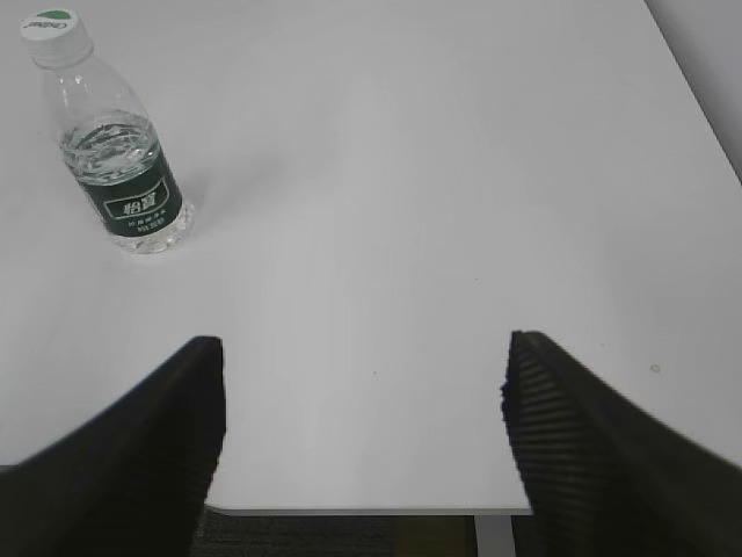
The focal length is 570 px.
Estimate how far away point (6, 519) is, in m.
0.062
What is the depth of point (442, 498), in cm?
32.1
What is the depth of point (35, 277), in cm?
41.5
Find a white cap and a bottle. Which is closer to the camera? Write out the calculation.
White cap: pixel (58, 41), depth ≈ 30.7 cm
Bottle: pixel (107, 136), depth ≈ 35.3 cm
Comparison: 30.7 < 35.3
Closer: white cap
